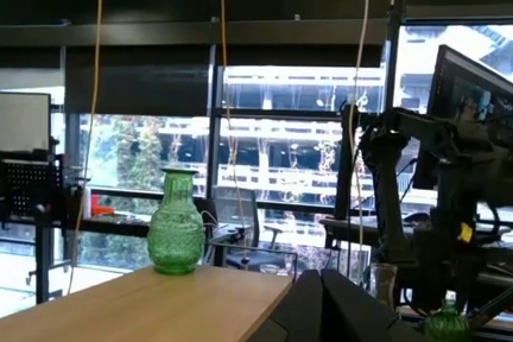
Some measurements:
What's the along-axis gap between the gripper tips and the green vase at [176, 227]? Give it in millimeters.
350 millimeters.
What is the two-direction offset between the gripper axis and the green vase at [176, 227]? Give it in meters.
Left 0.143 meters and down 0.120 meters.
